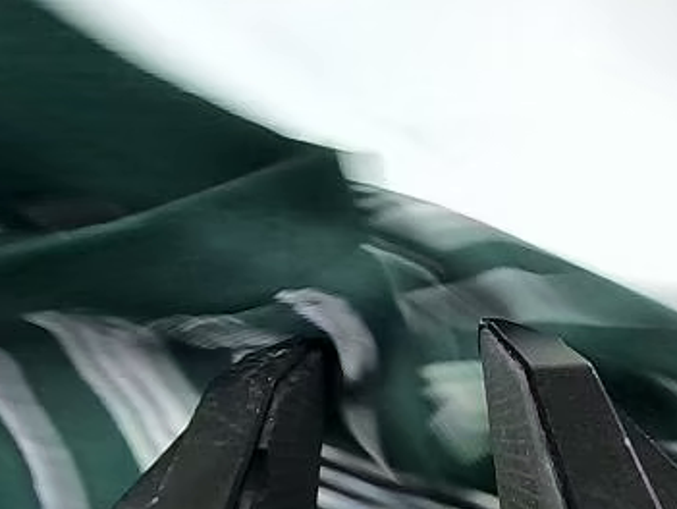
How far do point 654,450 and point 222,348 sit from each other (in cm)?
7.3

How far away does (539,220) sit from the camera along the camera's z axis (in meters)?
0.141

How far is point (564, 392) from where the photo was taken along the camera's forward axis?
6.8cm

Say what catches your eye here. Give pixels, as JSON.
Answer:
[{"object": "striped cloth", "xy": [402, 400]}]

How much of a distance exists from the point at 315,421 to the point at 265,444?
0.79 inches

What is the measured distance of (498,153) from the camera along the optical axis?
0.498 ft

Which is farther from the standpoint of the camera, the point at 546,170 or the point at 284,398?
the point at 546,170

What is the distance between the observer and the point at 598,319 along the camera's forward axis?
12.2cm

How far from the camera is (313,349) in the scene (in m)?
0.088

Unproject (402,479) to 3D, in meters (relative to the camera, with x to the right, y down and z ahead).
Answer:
(0.011, 0.040, 0.100)

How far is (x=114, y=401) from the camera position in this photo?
0.108 metres

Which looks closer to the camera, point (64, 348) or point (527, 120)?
point (64, 348)

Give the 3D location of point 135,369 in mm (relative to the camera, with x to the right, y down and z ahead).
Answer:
(-37, 21, 109)

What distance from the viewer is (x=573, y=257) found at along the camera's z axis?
0.135m

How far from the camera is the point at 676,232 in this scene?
0.459ft

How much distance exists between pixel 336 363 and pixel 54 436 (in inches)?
2.25

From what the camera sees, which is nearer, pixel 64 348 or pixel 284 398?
pixel 284 398

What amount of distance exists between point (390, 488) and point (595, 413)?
0.046 meters
